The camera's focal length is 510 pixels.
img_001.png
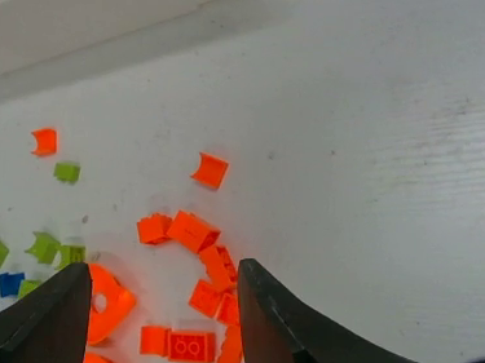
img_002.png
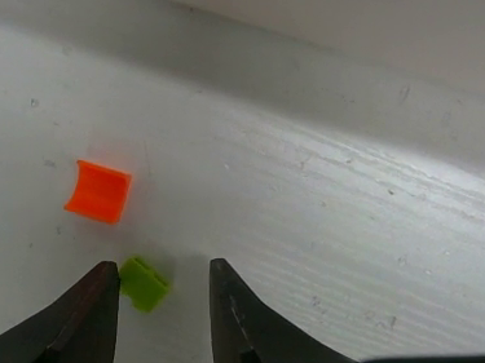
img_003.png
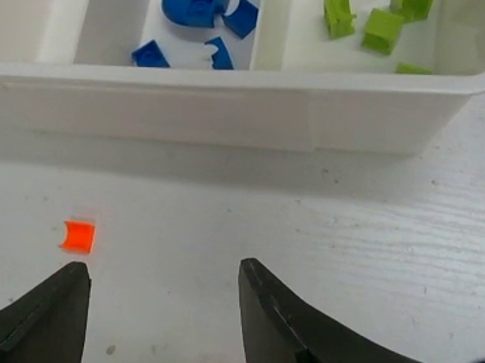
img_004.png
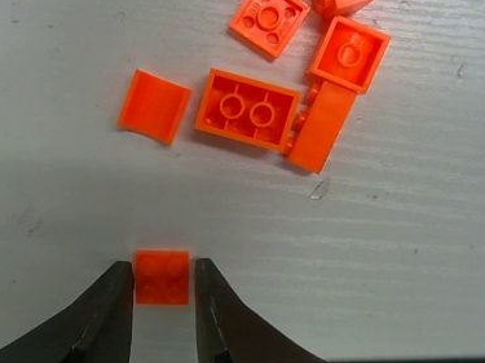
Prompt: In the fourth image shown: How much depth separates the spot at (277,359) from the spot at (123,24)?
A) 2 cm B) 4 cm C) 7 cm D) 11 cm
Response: C) 7 cm

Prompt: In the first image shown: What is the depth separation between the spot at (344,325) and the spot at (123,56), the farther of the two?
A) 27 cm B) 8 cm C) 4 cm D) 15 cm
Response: B) 8 cm

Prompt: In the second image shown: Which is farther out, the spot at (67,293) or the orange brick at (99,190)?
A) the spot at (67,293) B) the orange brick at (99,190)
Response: B) the orange brick at (99,190)

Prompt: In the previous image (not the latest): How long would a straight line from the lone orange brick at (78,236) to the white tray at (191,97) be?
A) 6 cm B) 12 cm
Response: B) 12 cm

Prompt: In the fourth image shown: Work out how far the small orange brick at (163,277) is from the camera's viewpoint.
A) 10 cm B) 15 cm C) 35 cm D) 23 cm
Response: B) 15 cm

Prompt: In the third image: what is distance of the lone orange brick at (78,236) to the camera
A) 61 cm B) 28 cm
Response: B) 28 cm

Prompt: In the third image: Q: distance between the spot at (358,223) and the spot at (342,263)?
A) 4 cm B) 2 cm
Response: B) 2 cm

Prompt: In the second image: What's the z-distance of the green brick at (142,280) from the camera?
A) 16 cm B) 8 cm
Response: A) 16 cm

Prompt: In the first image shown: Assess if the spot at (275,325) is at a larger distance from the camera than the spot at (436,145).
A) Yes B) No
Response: B) No

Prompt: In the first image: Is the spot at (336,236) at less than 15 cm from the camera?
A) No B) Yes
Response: A) No

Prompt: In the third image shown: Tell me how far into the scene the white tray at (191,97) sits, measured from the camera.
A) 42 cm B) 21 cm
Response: B) 21 cm

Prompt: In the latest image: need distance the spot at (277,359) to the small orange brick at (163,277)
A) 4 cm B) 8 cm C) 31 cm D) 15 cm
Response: B) 8 cm

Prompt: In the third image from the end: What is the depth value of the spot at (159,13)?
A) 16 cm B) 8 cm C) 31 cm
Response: A) 16 cm

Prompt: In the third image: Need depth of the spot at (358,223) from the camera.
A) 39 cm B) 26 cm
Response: B) 26 cm

